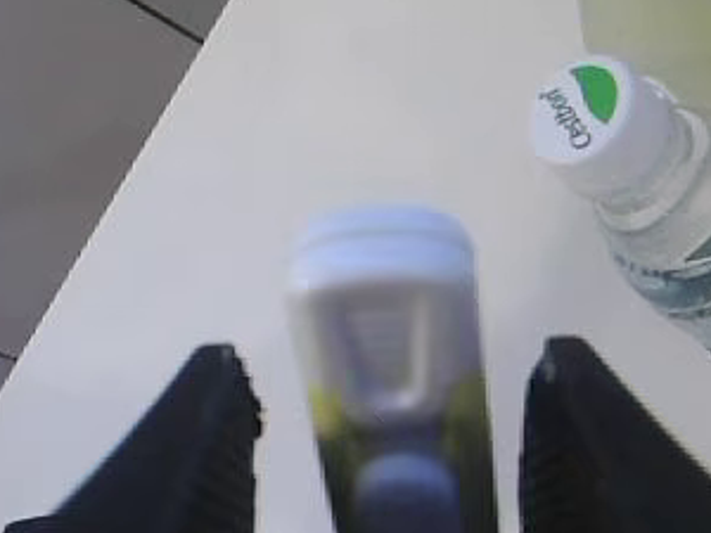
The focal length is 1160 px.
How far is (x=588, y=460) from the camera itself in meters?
0.093

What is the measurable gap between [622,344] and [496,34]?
19.7 cm

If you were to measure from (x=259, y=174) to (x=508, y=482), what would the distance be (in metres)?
0.283

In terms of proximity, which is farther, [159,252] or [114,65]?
[114,65]

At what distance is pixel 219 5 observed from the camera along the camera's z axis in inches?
50.83

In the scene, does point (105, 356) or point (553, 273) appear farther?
point (105, 356)

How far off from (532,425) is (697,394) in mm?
343

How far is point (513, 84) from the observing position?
564mm

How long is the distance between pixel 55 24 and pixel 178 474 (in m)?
1.163

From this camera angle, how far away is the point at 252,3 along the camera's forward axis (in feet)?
2.555

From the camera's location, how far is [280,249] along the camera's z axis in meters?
0.653

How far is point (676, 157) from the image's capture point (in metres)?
0.285

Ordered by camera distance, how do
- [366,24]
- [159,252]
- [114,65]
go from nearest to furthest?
[366,24] < [159,252] < [114,65]

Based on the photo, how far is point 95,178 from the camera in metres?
1.278

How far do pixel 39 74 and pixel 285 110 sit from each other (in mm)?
577

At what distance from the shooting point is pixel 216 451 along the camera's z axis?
99mm

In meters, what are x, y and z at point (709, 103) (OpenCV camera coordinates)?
(0.134, -0.061, 0.432)

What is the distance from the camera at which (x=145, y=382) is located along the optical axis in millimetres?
699

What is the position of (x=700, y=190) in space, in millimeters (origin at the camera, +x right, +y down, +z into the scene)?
(87, -19, 292)

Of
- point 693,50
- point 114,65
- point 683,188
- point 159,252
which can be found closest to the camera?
point 683,188

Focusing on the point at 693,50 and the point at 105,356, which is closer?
the point at 693,50

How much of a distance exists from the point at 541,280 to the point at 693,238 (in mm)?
209

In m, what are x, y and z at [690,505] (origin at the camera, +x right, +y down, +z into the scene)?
(0.024, 0.017, 0.087)
